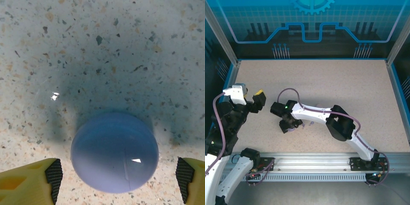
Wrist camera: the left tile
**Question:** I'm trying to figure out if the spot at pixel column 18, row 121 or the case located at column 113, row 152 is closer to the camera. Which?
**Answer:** The case located at column 113, row 152

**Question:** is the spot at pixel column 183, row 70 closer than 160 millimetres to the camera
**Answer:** Yes

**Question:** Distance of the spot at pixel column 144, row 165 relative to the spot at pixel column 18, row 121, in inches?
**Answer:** 3 inches

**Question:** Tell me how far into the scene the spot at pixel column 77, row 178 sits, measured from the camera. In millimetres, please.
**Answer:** 119 millimetres

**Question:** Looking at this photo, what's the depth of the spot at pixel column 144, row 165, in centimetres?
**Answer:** 9 centimetres

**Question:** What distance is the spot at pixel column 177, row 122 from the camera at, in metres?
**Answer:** 0.10 metres

